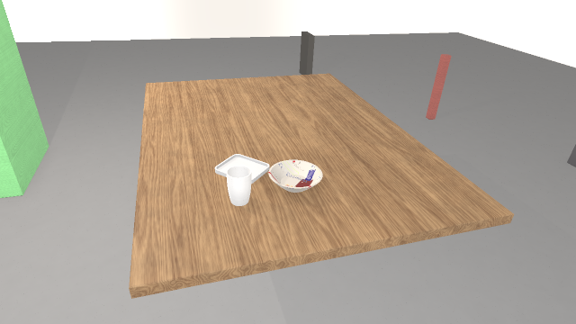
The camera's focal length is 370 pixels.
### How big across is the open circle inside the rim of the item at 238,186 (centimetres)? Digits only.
5.1

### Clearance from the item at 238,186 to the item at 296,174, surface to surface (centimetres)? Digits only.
5.5

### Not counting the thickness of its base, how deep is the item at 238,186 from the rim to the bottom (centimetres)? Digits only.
7.4

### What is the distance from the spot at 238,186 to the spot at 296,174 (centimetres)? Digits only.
19.7

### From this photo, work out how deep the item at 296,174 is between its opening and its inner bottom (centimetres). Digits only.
2.7

